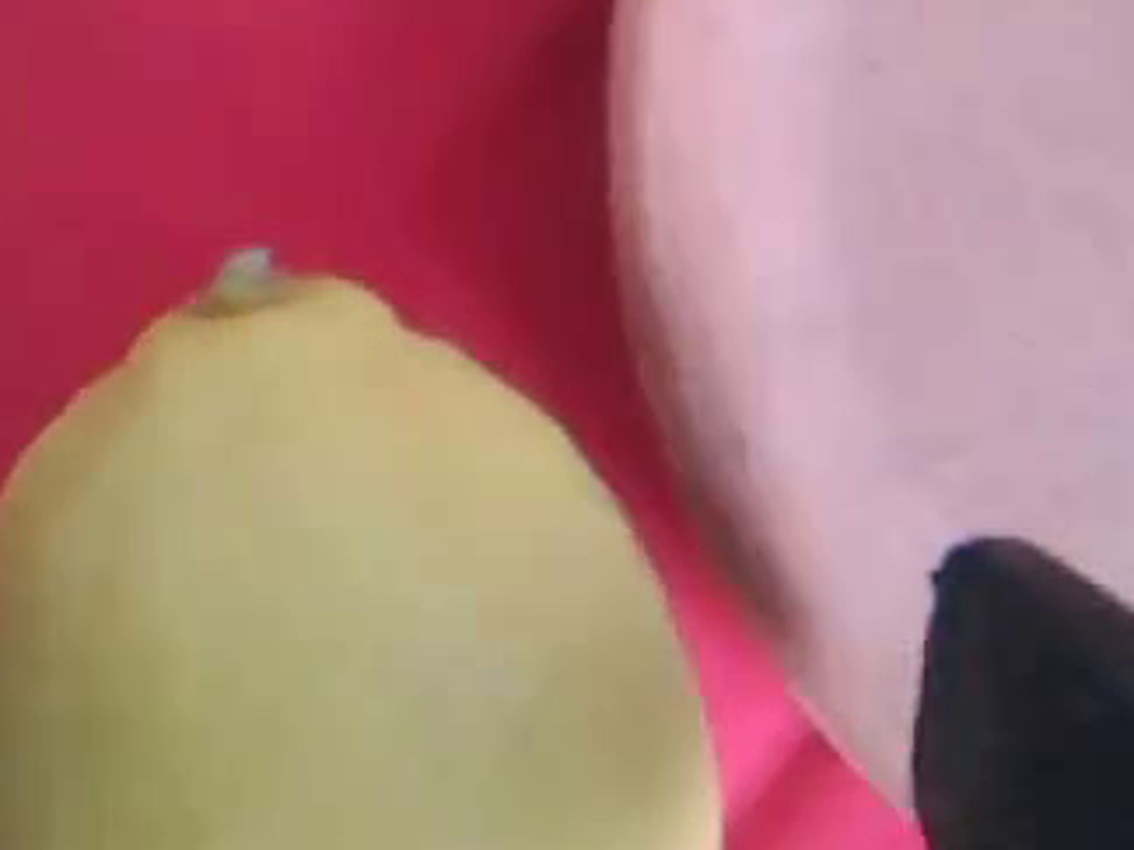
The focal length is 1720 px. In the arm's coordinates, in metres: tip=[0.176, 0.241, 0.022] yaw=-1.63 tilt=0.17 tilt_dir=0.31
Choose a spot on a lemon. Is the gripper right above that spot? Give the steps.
Lemon: at (330, 704)
Going straight down, the gripper lands at: (379, 665)
Offset right in the image ~ -0.002 m
Offset up in the image ~ 0.006 m, after correcting for the viewing angle (in raw pixels, the point is below the landing spot)
Image right, in the arm's axes = (cos(yaw), sin(yaw)) = (cos(-1.63), sin(-1.63)) = (-0.059, -0.998)
Image up, in the arm's axes = (-sin(yaw), cos(yaw)) = (0.998, -0.059)
Move = offset right * image right + offset up * image up = -0.002 * (-0.059, -0.998) + 0.006 * (0.998, -0.059) = (0.006, 0.002) m
Goal = tip + move = (0.176, 0.241) + (0.006, 0.002) = (0.182, 0.243) m
Distance to move = sqrt(0.006**2 + 0.002**2) = 0.006 m
Lined up (within 0.02 m)? 0.006 < 0.02, so yes
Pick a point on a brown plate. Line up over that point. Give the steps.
Brown plate: at (1100, 40)
Going straight down, the gripper lands at: (379, 665)
Offset right in the image ~ 0.056 m
Offset up in the image ~ 0.042 m
Image right, in the arm's axes = (cos(yaw), sin(yaw)) = (cos(-1.63), sin(-1.63)) = (-0.059, -0.998)
Image up, in the arm's axes = (-sin(yaw), cos(yaw)) = (0.998, -0.059)
Move = offset right * image right + offset up * image up = 0.056 * (-0.059, -0.998) + 0.042 * (0.998, -0.059) = (0.039, -0.058) m
Goal = tip + move = (0.176, 0.241) + (0.039, -0.058) = (0.215, 0.183) m
Distance to move = sqrt(0.039**2 + (-0.058)**2) = 0.070 m
Lined up already (within 0.02 m)? 0.070 >= 0.02, so no
